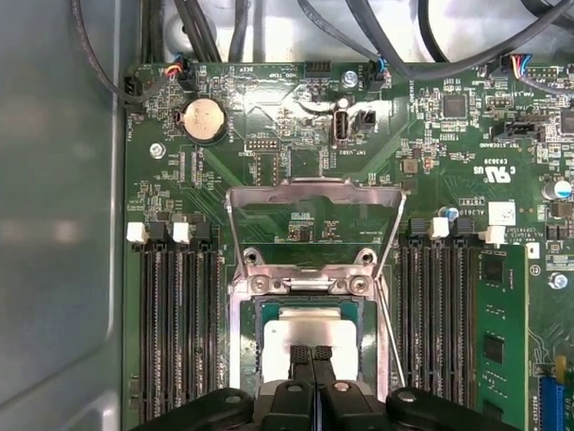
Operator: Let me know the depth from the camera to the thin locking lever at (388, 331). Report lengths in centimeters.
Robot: The camera is 17.7cm from the thin locking lever at (388, 331).
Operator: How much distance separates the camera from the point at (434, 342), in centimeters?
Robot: 17.6cm from the camera.
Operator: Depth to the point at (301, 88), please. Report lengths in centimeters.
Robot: Somewhere near 18.4cm.
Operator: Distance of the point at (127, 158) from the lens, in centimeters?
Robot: About 18.4cm.
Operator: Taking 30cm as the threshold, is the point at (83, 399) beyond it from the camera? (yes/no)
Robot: No
